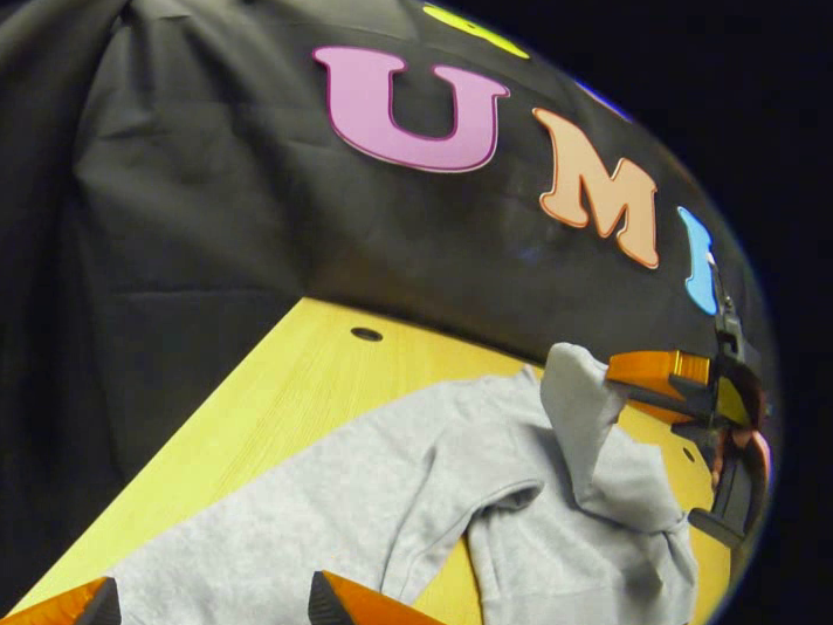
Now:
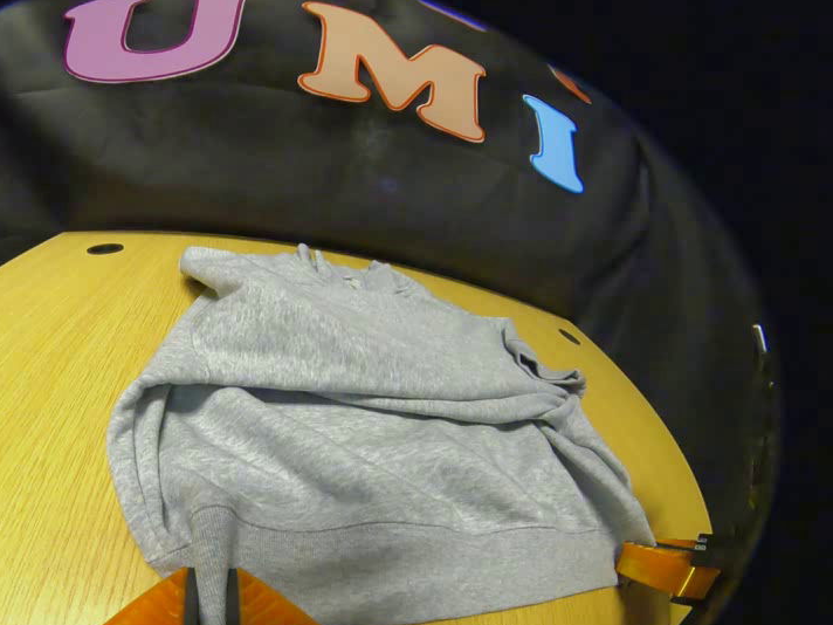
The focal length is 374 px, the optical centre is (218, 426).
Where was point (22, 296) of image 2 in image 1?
[340, 376]
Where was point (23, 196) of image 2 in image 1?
[274, 250]
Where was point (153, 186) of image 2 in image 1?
[407, 277]
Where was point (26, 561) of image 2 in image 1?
[465, 615]
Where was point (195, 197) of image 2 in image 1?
[440, 295]
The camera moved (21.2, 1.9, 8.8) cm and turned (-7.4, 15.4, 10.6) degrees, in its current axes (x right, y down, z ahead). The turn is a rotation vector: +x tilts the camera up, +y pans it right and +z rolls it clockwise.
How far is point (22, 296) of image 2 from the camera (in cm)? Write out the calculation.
In image 1: (340, 376)
Lens distortion: too large to triangulate
Depth ≈ 32.9 cm
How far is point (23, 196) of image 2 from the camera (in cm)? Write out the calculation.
In image 1: (274, 250)
Lens distortion: too large to triangulate
Depth ≈ 45.3 cm
